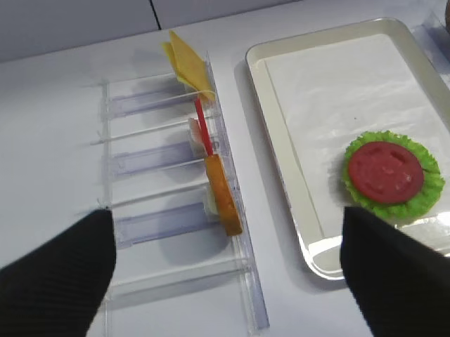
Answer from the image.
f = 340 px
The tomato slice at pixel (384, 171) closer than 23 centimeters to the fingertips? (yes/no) No.
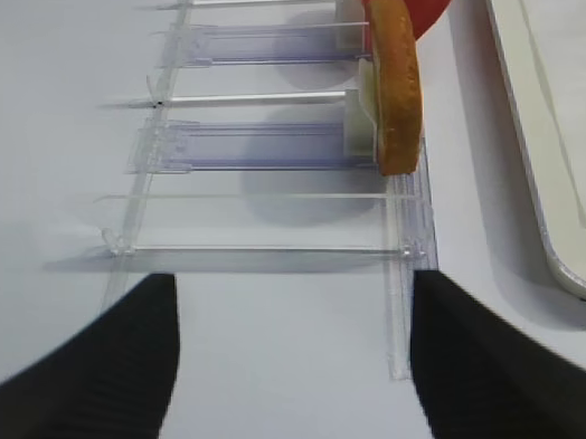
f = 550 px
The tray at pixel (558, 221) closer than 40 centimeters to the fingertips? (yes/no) Yes.
